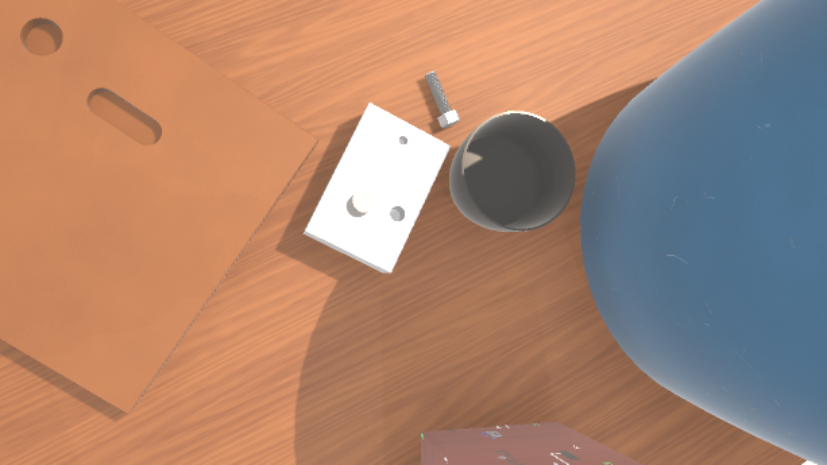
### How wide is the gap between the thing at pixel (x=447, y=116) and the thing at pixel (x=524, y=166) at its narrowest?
Roughly 11 mm.

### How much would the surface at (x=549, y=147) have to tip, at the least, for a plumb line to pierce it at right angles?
Roughly 85 deg.

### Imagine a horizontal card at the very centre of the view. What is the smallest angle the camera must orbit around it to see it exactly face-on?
Roughly 14 deg.

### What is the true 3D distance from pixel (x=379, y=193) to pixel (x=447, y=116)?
Roughly 54 mm.

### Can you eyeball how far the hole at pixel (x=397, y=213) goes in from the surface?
Roughly 12 mm.

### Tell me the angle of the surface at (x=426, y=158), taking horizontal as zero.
Roughly 0 deg.

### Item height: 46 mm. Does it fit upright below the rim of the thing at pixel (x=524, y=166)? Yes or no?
No.

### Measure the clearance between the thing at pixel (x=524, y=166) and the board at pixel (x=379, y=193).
Roughly 4 mm.

